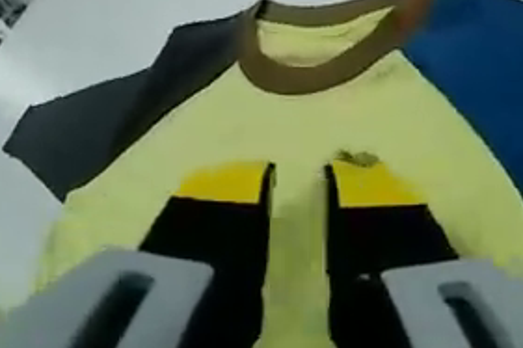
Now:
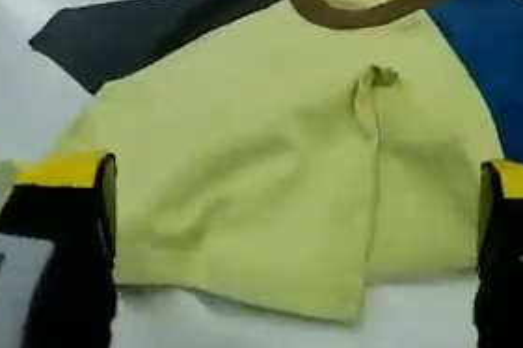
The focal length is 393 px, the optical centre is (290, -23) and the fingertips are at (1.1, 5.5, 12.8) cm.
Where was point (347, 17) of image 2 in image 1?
[306, 77]
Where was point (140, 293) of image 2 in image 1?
out of view
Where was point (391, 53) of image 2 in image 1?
[366, 113]
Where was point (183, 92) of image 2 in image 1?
[144, 196]
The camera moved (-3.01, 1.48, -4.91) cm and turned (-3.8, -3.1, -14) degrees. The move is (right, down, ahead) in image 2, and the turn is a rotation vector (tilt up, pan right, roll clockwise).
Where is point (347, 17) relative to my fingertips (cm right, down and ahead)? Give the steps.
Same point in image 1: (306, 77)
Lens distortion: small
Corrected for the turn = (306, 77) rotated by (3.8, 3.1, 14) degrees = (306, 54)
Disparity in x = 306 − 347 = -41 px
Pixels from centre = 306 − 290 = 16 px
Depth = (focal length × move right − pixels from centre × move ahead) ÷ disparity = (393 × (-3.01) − 16 × (-4.91)) ÷ (-41) = (-1182.93 − (-78.56)) ÷ (-41) = -1104.37 ÷ (-41) = 26.9 cm
Right of the camera = (x − centre x) × depth ÷ focal length = (347 − 290) × 26.9 ÷ 393 = 3.9 cm
Down from the camera = (y − centre y) × depth ÷ focal length = (17 − (-23)) × 26.9 ÷ 393 = 2.7 cm
Offset = (right, down, depth) − fingertips = (3.9, 2.7, 26.9) − (1.1, 5.5, 12.8) = (2.8, -2.8, 14.1) cm
If I closed now, would that point be between the fingertips? no
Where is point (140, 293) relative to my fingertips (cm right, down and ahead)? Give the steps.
Same point in image 1: out of view, so can't triangulate
Depth by eye ≈ 14.8 cm
Right of the camera ≈ -8.1 cm
Down from the camera ≈ 16.9 cm
Offset = (right, down, depth) − fingertips = (-8.1, 16.9, 14.8) − (1.1, 5.5, 12.8) = (-9.2, 11.4, 2.0) cm
If I closed now, would that point be between the fingertips? no
